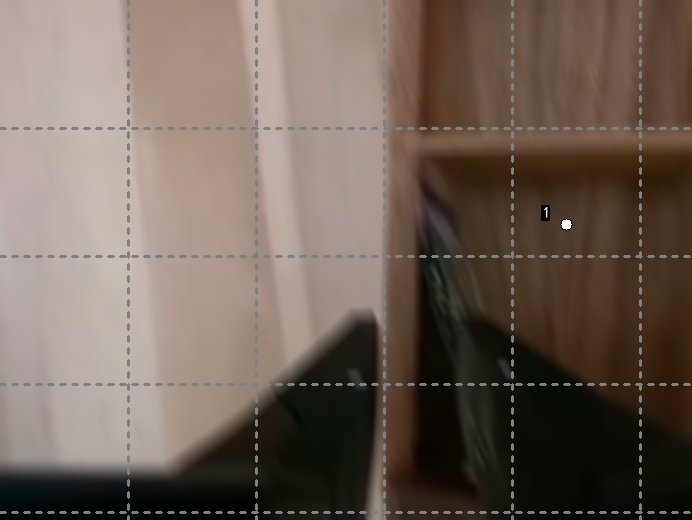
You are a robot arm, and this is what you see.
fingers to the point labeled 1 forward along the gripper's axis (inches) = 2.8
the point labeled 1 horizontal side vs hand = right
